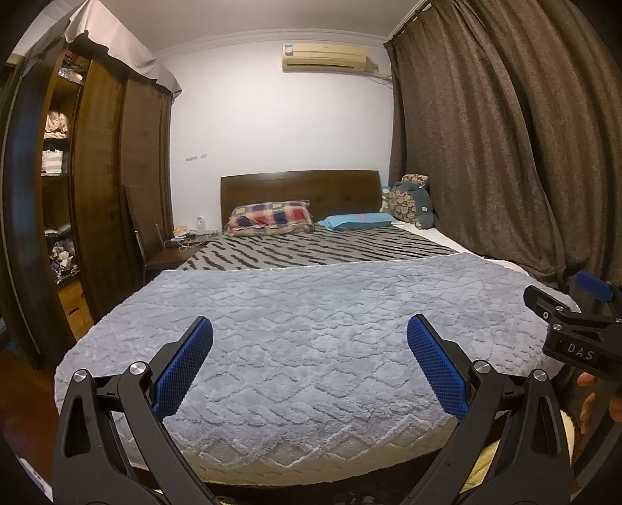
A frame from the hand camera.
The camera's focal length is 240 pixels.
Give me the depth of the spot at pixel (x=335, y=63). Approx. 177 cm
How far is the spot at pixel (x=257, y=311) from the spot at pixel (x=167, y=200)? Approx. 194 cm
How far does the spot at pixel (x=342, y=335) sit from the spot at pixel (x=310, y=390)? Approx. 17 cm
